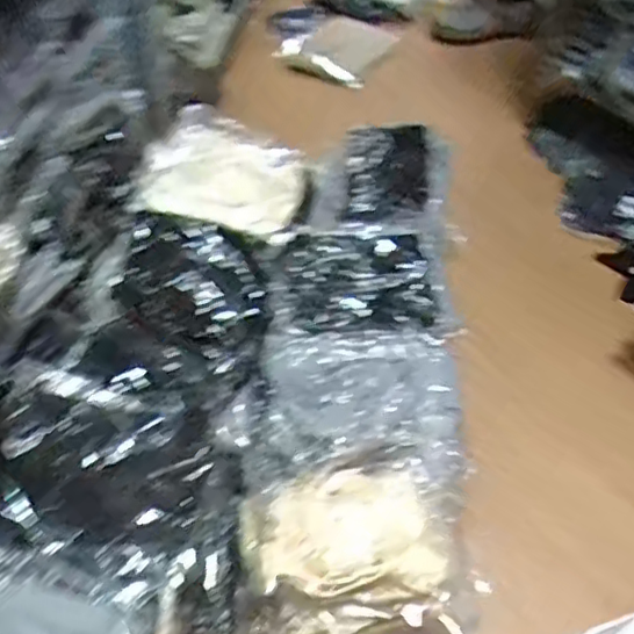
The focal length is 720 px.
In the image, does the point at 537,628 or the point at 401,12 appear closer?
the point at 537,628

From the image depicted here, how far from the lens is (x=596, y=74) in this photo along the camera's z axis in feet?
4.441

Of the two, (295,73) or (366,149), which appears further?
(295,73)

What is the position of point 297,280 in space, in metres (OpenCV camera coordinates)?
(-0.027, -0.051, 1.007)

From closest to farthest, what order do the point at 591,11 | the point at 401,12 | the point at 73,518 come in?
the point at 73,518
the point at 591,11
the point at 401,12

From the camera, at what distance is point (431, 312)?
0.979 meters

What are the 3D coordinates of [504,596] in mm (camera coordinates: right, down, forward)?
(231, 345, 883)

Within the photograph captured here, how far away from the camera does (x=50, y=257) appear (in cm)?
100.0

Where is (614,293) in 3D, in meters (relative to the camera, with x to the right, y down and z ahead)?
(0.553, -0.044, 1.335)

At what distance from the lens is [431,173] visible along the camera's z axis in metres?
1.202

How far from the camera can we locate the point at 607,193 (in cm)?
134.4

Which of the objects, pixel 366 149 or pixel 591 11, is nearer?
pixel 366 149

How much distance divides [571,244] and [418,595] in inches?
33.87

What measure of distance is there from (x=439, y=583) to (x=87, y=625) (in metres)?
0.345

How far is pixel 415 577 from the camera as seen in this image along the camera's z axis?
717 mm

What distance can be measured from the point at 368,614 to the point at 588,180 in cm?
96.9

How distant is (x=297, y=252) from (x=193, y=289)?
160 mm

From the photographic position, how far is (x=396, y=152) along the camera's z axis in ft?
3.783

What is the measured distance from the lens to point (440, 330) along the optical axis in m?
0.971

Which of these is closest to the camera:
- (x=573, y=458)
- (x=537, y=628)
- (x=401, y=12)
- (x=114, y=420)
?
(x=114, y=420)

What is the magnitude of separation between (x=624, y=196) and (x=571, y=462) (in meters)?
0.541

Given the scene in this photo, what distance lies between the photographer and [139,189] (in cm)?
116.4

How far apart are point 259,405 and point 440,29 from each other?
1318mm
